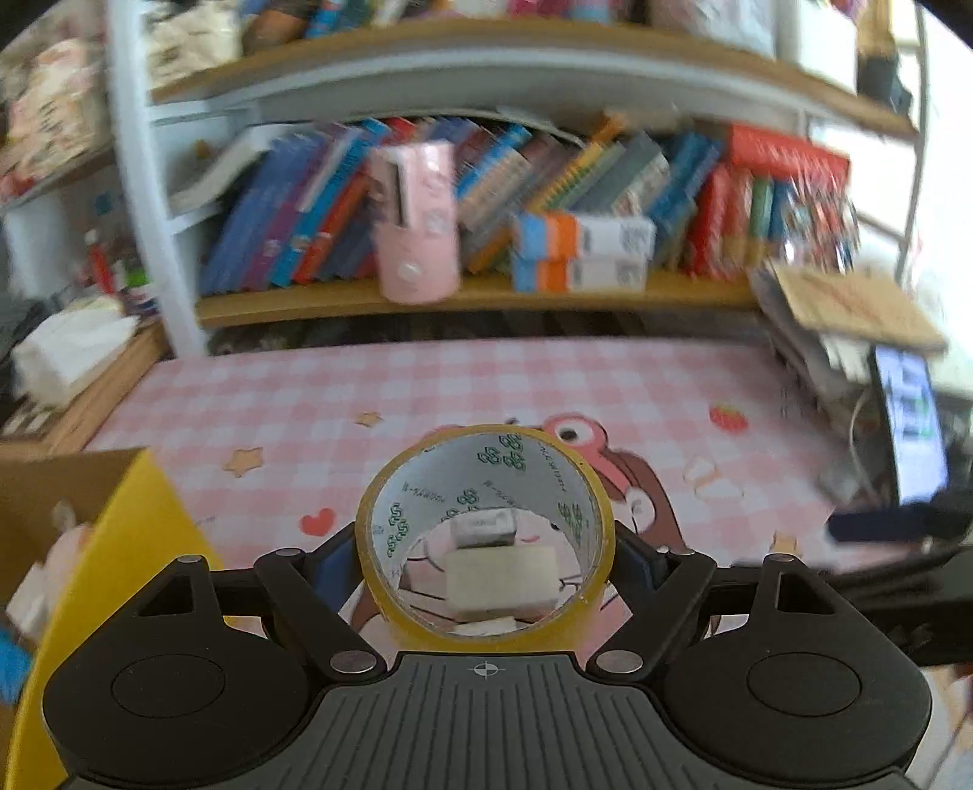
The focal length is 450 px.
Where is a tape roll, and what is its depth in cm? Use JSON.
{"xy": [484, 467], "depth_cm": 16.6}
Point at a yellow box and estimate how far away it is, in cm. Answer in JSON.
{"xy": [120, 492], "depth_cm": 13.7}
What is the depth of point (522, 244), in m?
0.43
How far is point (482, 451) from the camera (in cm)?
16.3
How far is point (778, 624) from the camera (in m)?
0.06
